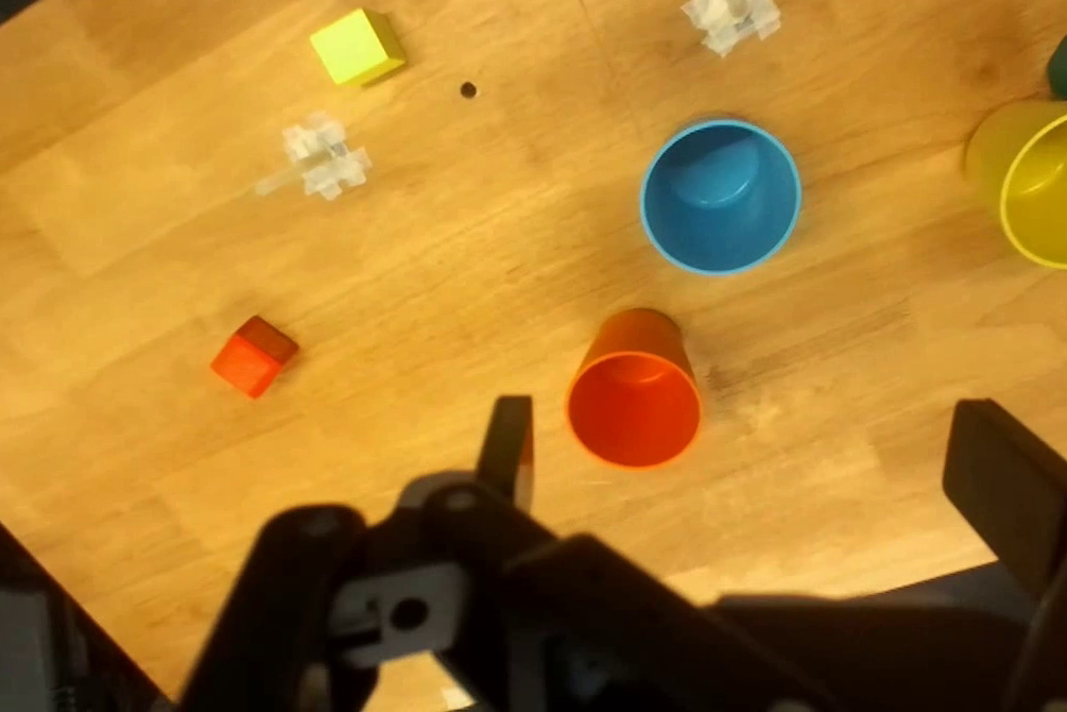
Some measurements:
I'm curious how wide the yellow block at [355, 44] is. Round it. Don't use digits.
Four centimetres
Quick check: how far is the yellow block at [355, 44] from the red block at [260, 349]? Round it. Don't use digits.
Twenty-one centimetres
How wide does the hand have to open to take the red block at [260, 349]? Round it. Don't use digits.
Four centimetres
